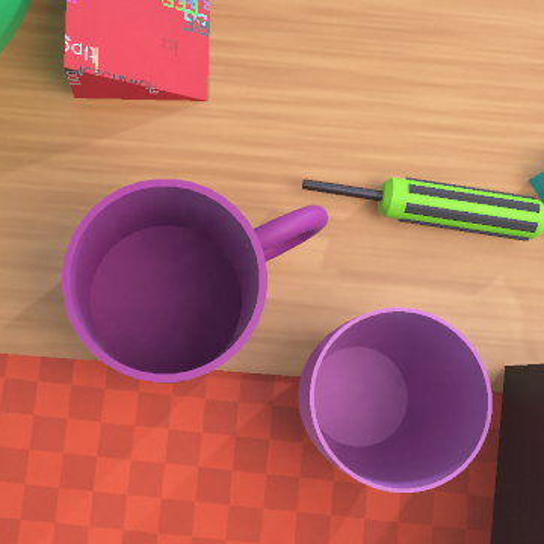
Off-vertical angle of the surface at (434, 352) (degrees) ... 7
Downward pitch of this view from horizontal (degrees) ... 80
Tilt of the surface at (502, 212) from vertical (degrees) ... 83
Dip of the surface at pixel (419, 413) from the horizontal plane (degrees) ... 73
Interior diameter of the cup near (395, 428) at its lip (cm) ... 6.6
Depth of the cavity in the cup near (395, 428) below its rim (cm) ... 7.4
